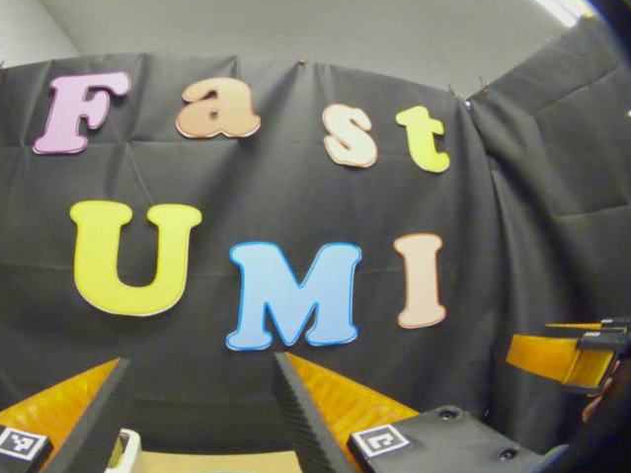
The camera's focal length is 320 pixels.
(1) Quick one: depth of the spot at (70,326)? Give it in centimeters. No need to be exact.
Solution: 60 cm
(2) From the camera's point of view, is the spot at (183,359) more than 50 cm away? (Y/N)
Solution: Y
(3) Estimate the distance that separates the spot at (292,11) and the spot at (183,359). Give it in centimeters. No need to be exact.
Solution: 258 cm
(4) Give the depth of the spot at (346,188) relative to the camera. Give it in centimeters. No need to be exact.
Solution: 93 cm
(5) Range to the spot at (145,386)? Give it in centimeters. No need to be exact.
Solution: 66 cm
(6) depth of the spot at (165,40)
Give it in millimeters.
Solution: 1913 mm
